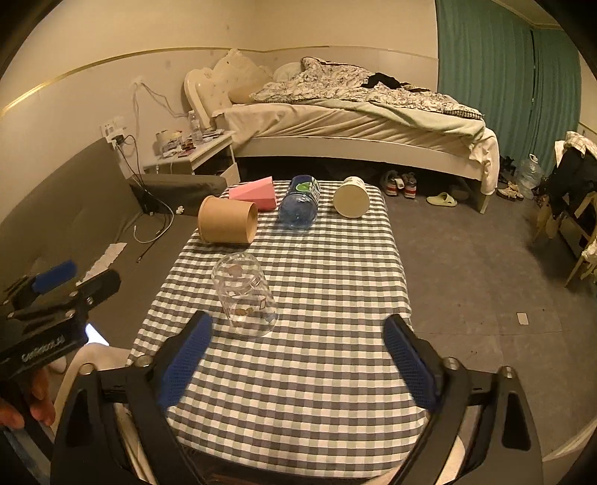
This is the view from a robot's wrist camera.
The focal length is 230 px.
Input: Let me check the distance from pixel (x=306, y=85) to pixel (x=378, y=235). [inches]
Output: About 58 in.
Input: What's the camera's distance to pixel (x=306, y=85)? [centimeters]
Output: Somewhere near 133 cm.
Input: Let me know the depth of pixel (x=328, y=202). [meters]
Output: About 0.50 m from the camera.
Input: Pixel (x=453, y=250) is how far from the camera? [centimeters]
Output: About 105 cm from the camera.
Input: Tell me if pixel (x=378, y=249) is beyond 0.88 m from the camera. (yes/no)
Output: no
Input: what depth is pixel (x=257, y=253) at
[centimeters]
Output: Roughly 39 cm from the viewpoint.
